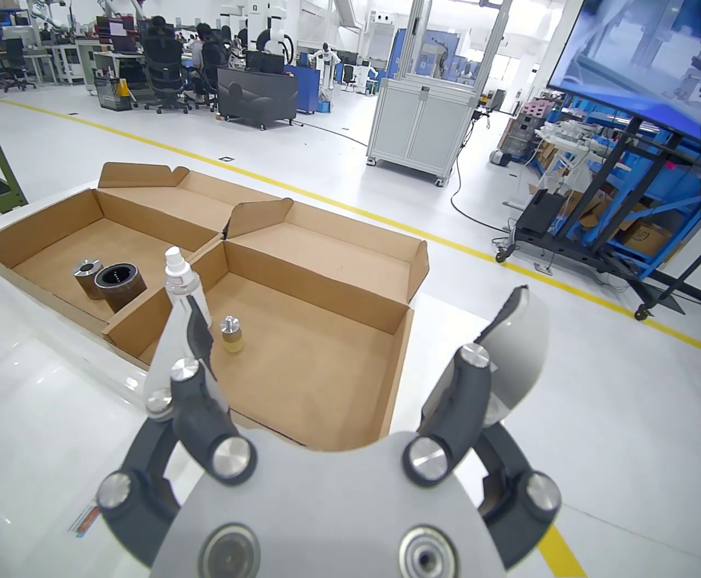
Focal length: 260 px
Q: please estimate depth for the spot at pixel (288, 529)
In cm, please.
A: 4.6 centimetres
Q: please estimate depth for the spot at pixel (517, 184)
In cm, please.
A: 302.0 centimetres
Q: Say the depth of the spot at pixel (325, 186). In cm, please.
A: 220.7 centimetres
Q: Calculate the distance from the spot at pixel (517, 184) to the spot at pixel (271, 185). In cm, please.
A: 286.4 centimetres
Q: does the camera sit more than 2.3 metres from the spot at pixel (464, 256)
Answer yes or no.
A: no
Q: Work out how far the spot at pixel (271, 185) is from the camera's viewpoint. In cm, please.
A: 206.2 centimetres
